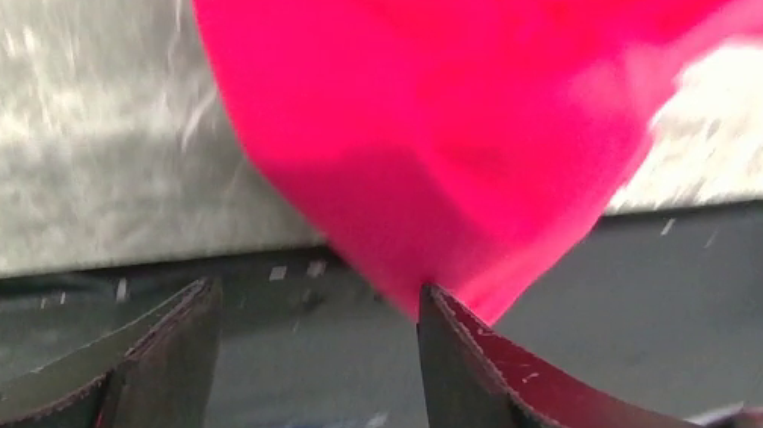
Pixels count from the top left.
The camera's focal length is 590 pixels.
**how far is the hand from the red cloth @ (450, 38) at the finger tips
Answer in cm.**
6.9 centimeters.

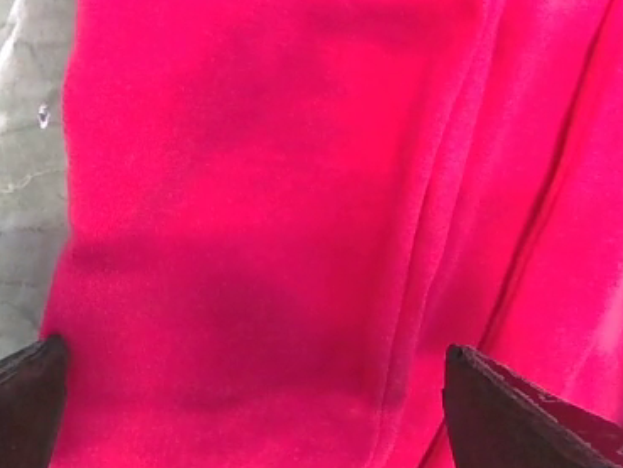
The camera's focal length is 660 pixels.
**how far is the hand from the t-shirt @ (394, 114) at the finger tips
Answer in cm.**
6.2 centimeters.

